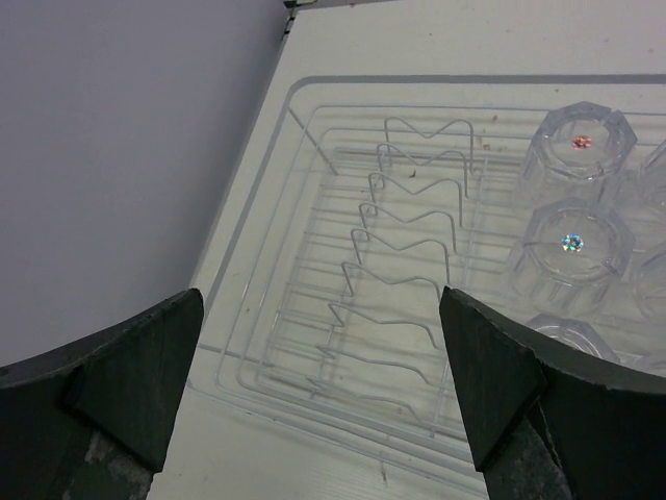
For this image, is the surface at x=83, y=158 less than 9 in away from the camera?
No
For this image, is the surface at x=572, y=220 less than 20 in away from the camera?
Yes
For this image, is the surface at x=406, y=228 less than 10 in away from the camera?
No
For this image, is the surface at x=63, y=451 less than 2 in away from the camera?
No
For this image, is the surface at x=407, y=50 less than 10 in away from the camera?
No
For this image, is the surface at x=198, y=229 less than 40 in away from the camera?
Yes
